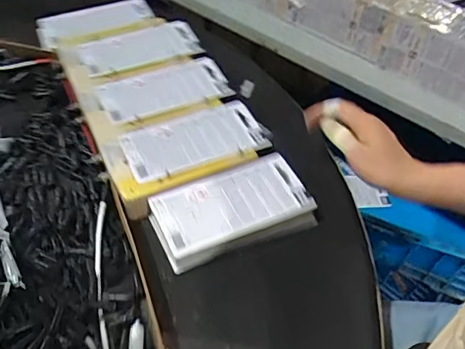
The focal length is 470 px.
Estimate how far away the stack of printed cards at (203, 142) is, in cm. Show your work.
Edge pixels: (127, 164), (261, 124)
Physical span ≈ 17.7 cm
Apparent span = sqrt((261 - 127)^2 + (164 - 124)^2) = 140 px
Distance from the camera = focal length * physical span / apparent span = 470 * 17.7 / 140 = 59.4 cm
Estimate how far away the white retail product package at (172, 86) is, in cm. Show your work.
Edge pixels: (100, 106), (223, 73)
Physical span ≈ 18.3 cm
Apparent span = sqrt((223 - 100)^2 + (106 - 73)^2) = 127 px
Distance from the camera = focal length * physical span / apparent span = 470 * 18.3 / 127 = 67.7 cm
